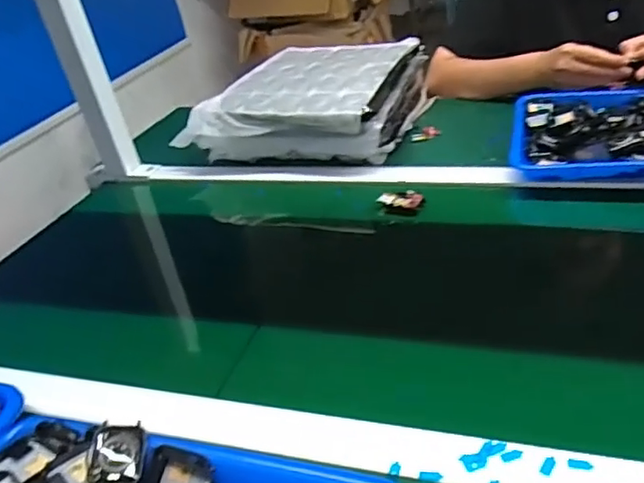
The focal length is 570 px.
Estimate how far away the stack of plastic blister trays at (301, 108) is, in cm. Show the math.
Edges: (187, 120), (434, 100)
Real size: about 40.3 cm
Size in pixels = sqrt((434 - 187)^2 + (120 - 100)^2) = 248 px
Distance = focal length * real size / size in pixels = 570 * 40.3 / 248 = 92.6 cm
